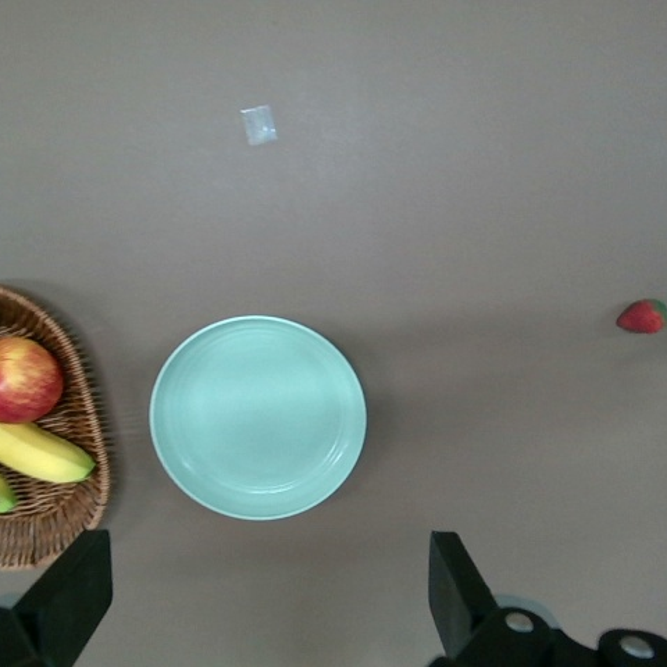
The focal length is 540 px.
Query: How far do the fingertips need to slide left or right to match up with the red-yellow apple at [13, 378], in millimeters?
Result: Roughly 232 millimeters to the left.
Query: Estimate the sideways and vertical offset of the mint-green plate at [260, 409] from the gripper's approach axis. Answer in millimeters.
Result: Go 34 millimeters to the left and 35 millimeters down.
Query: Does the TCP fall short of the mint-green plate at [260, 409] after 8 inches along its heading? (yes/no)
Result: Yes.
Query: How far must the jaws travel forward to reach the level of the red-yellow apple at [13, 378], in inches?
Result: I'd say 11.0 inches.
